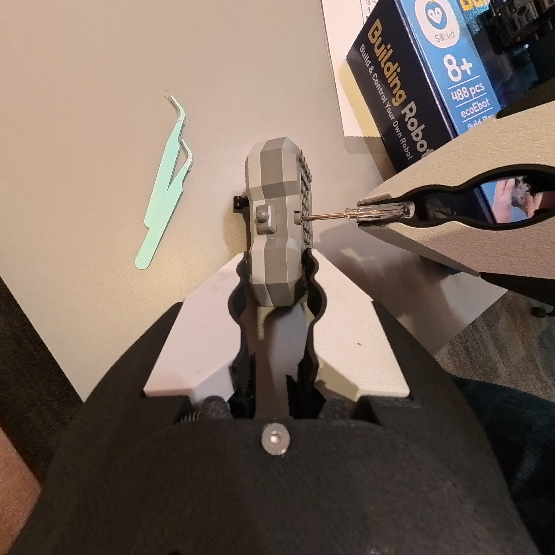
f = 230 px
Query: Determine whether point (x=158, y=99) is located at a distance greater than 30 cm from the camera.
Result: no
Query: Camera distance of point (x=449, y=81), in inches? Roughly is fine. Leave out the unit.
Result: 7
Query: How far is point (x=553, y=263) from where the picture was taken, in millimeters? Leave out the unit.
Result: 85
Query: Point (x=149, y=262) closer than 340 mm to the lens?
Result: yes
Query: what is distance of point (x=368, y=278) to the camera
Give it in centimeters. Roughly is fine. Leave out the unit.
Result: 22
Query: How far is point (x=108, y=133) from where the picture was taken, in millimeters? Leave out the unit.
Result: 162
